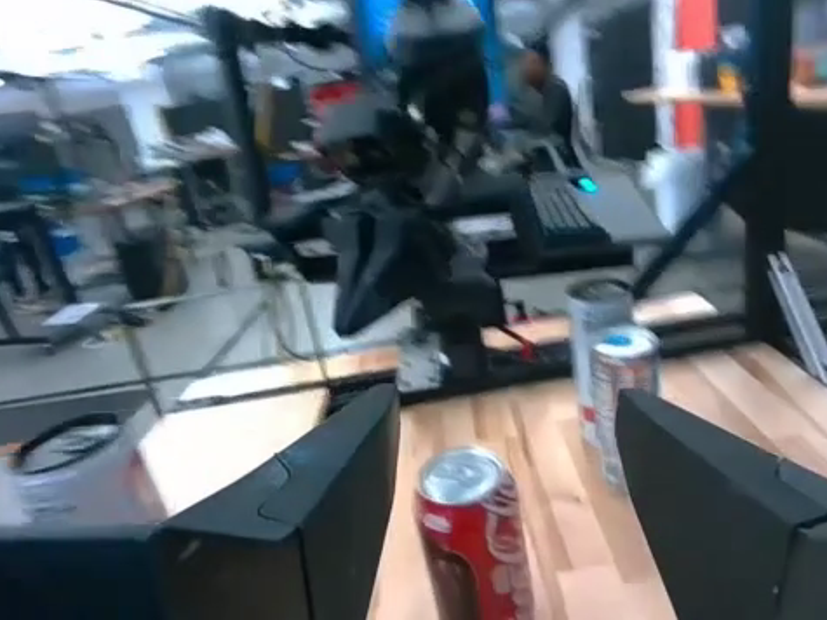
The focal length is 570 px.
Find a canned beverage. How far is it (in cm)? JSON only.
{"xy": [470, 521], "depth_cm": 31.9}
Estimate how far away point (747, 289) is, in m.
0.656
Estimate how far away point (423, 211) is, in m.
0.340
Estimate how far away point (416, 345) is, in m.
0.779
